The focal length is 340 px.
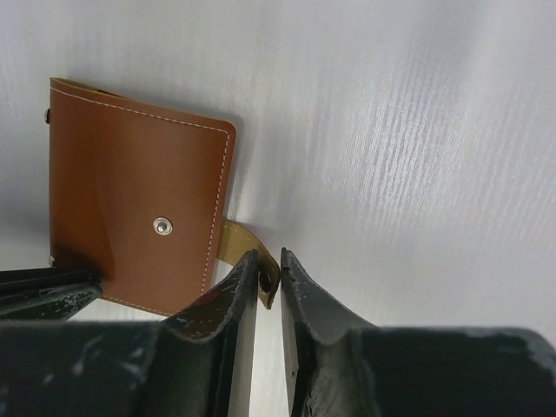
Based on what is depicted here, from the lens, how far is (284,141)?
0.147m

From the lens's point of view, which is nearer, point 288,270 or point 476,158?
point 288,270

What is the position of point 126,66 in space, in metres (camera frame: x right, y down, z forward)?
(-0.064, -0.061, 0.142)

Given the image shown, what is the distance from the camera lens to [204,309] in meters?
0.083

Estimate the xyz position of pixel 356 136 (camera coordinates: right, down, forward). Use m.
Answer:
(0.033, -0.031, 0.143)

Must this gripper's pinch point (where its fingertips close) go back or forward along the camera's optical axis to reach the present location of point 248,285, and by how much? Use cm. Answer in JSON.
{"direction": "back", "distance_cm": 4.6}

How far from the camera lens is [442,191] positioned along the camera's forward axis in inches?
5.84

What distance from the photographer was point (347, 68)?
13.4 centimetres

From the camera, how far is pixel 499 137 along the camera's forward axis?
13.8 cm

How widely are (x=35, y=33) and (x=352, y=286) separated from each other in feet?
0.589

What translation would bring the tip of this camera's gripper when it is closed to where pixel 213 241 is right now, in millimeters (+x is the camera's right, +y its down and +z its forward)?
(-26, -6, 6)

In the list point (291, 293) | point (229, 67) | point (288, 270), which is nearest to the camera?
point (291, 293)

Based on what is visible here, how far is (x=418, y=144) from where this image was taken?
0.142 metres

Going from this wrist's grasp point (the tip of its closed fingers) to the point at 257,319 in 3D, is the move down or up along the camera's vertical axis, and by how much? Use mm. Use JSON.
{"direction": "down", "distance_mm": 37}

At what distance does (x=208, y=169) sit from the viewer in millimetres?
142

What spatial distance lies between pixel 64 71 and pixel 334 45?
0.115 m

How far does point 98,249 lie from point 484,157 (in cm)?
17.7

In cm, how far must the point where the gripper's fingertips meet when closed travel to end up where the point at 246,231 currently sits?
1.9

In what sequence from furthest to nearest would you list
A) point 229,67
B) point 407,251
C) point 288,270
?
point 407,251 > point 229,67 > point 288,270

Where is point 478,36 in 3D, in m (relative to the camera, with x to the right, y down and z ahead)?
(0.075, -0.066, 0.126)

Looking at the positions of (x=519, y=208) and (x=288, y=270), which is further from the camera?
(x=519, y=208)

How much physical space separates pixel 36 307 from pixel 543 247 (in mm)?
224

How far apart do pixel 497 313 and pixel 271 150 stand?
13.7 cm

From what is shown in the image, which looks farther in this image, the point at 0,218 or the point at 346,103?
the point at 0,218

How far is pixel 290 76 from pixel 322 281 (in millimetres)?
97

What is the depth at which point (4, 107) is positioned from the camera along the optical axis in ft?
0.501

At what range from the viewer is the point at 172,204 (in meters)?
0.148
